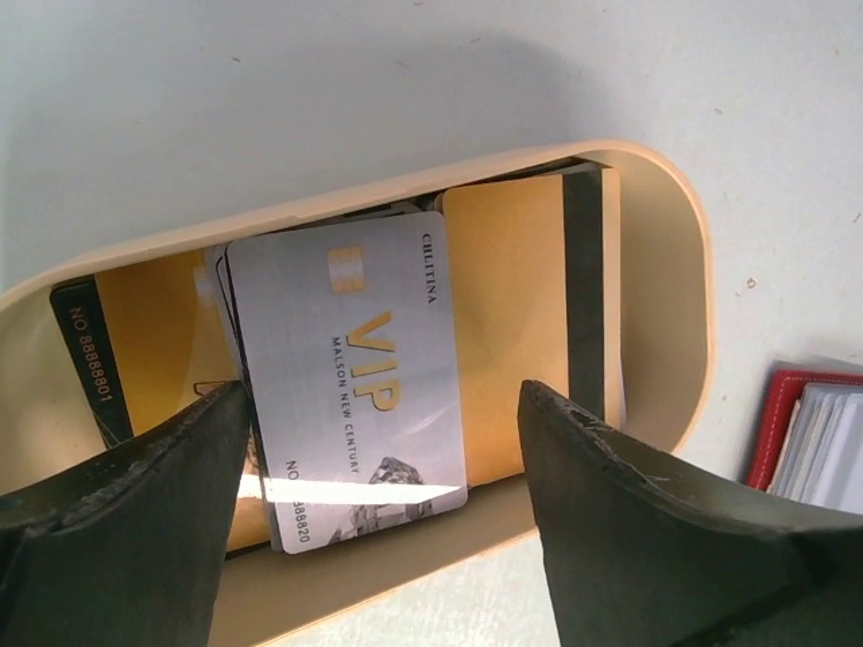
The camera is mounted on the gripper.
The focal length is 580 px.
### Estimate the distance between the fingertips and the silvery VIP card at pixel x=344, y=303. In centimeters, please. Digits only.
2.6

